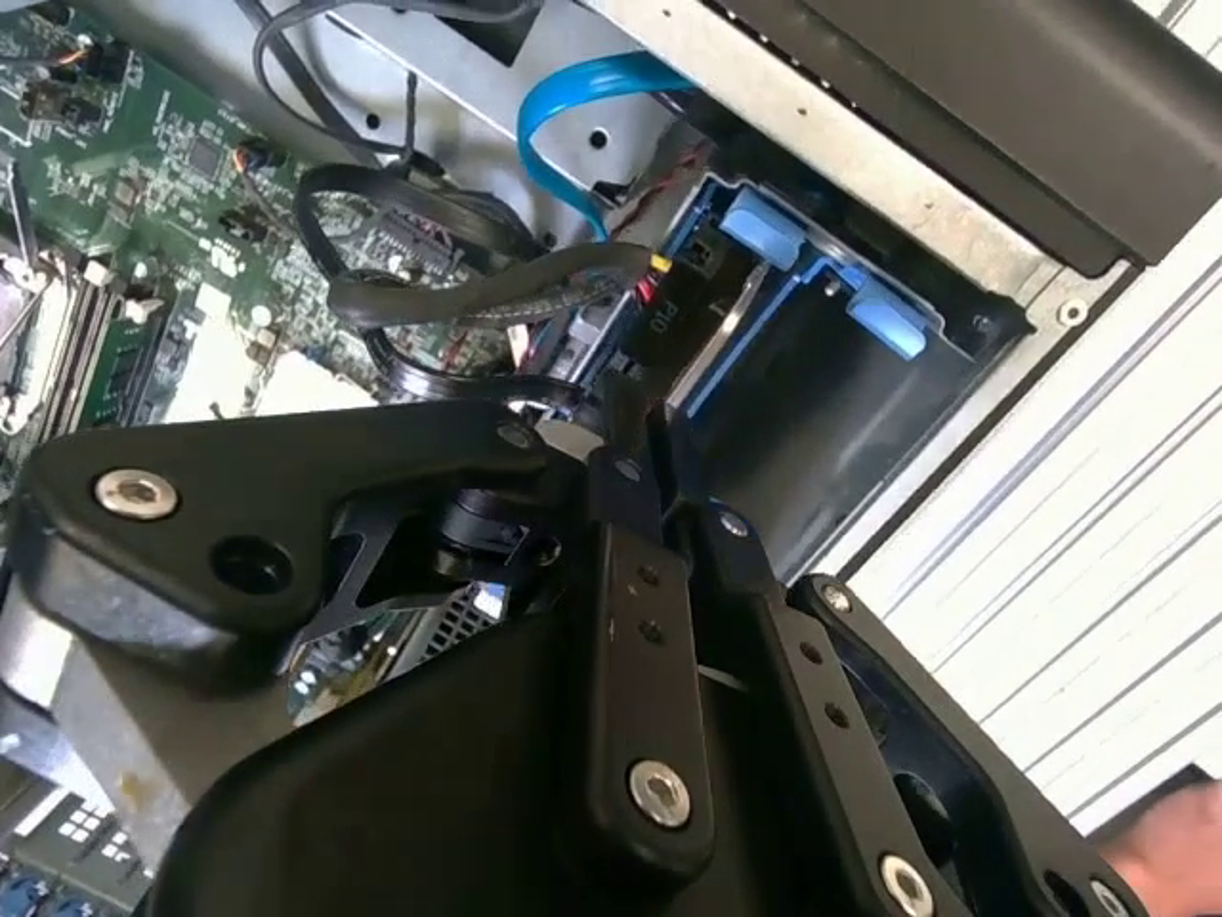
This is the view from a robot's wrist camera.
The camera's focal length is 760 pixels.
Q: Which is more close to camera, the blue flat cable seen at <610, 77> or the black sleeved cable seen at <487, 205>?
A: The blue flat cable
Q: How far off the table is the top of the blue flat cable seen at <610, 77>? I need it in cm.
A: 15.6 centimeters
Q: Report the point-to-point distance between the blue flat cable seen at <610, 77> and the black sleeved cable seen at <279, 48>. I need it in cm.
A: 20.5 centimeters
